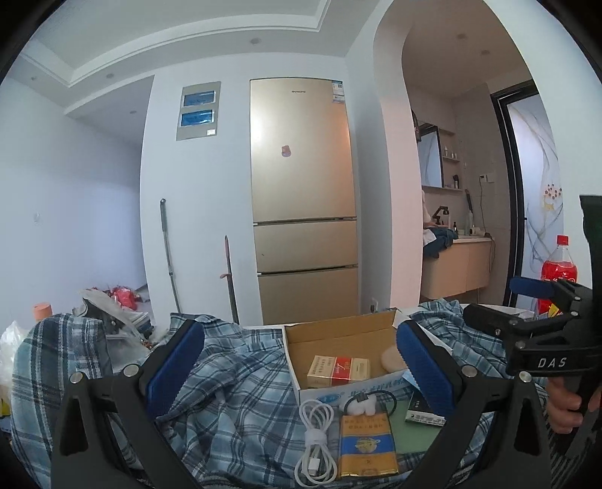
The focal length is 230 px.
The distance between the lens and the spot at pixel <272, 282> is 113 centimetres.
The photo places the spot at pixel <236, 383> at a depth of 29 centimetres.
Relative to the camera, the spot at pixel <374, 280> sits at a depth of 155 centimetres.
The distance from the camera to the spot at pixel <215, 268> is 158 centimetres.
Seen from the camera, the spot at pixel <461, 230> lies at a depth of 180 centimetres.
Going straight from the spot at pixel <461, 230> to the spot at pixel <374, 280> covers 110 centimetres.
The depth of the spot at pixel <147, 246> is 148 centimetres.
